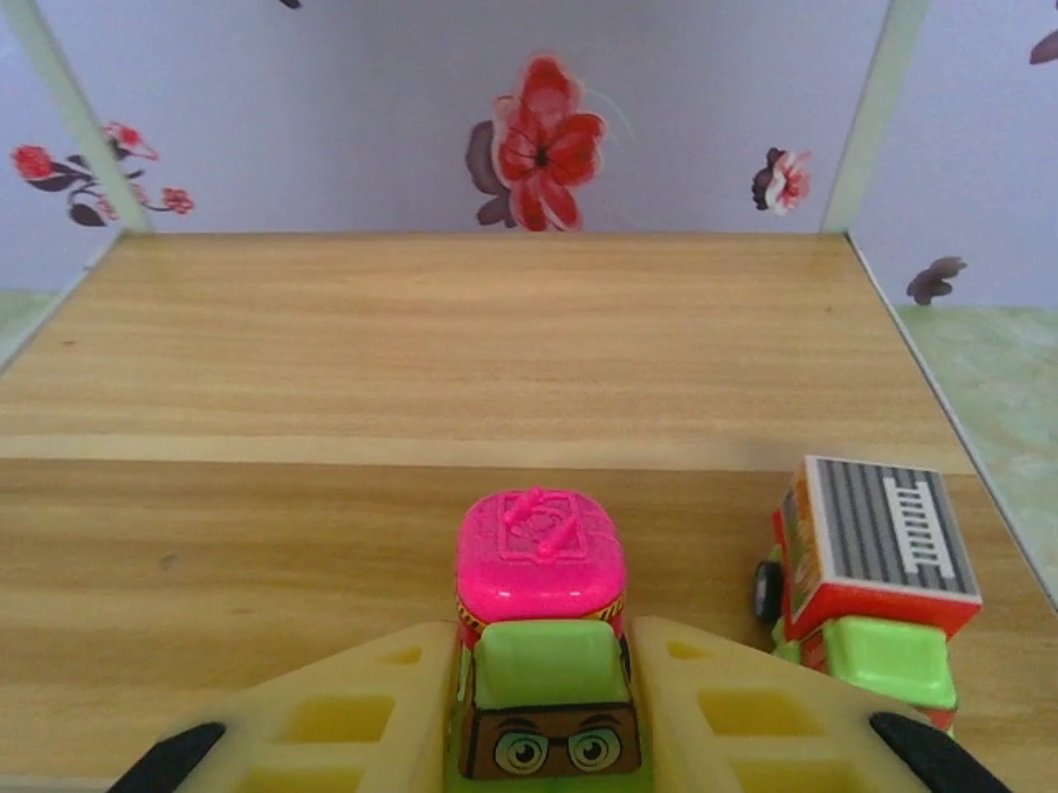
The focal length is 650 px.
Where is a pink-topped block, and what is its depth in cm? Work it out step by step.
Position in the image: (541, 554)
Endpoints: (457, 569), (623, 558)
Apparent size = √((623 − 457)² + (569 − 558)²) = 166 px
Actual size ≈ 2.4 cm
Distance from the camera = focal length × actual size / apparent size = 650 × 2.4 / 166 = 9.4 cm
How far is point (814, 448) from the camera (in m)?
0.176
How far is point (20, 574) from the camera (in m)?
0.154
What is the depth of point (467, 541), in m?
0.096
